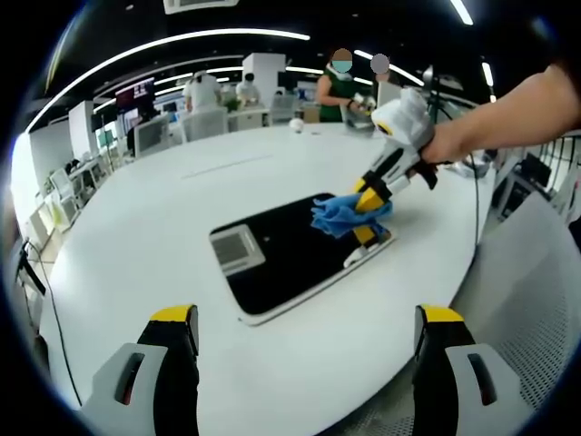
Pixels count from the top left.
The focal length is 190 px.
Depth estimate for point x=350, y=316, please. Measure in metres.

0.171 m

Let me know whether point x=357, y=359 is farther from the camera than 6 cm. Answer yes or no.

yes

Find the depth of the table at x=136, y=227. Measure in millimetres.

274 mm

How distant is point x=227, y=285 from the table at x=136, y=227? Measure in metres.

0.262 m

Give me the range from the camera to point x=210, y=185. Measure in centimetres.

40.2 cm

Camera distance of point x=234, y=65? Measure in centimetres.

433.6 cm

